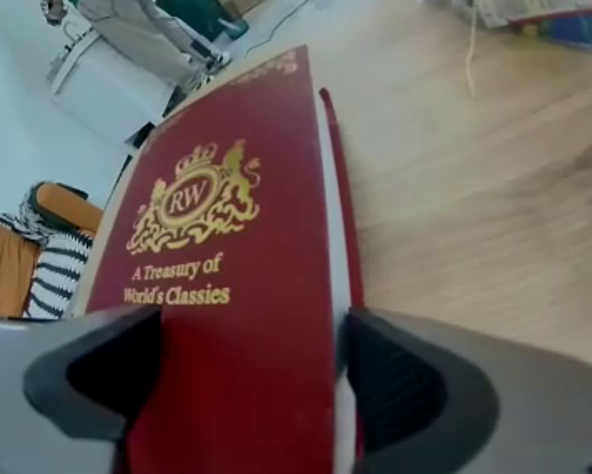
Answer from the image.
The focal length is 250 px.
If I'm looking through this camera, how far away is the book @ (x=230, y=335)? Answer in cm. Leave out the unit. 8.6
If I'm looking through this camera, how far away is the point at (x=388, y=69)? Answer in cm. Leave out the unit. 18.7
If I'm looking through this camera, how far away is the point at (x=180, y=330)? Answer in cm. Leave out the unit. 9.4
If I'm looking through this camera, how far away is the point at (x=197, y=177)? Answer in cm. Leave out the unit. 11.4
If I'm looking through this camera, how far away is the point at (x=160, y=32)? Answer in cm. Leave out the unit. 105.8
